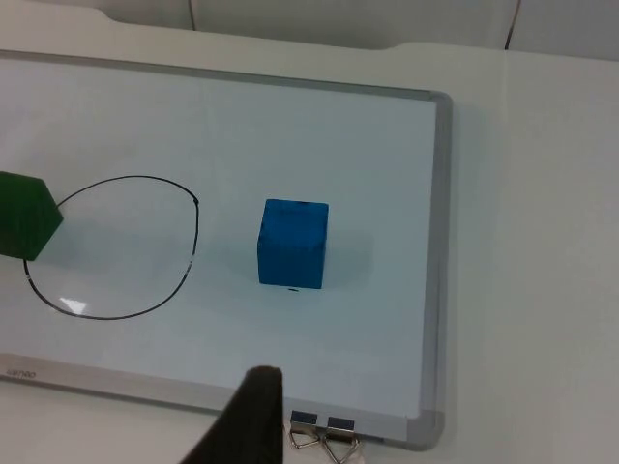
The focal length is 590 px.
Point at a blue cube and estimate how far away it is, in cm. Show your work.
Location: (292, 243)
Endpoints: (288, 287), (295, 201)
Apparent size = sqrt((295 - 288)^2 + (287 - 201)^2) = 86 px
Actual size: about 6.8 cm
Depth = focal length * actual size / apparent size = 590 * 6.8 / 86 = 46.7 cm
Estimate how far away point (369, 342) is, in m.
0.435
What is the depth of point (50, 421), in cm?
40.2
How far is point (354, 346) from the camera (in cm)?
43.3
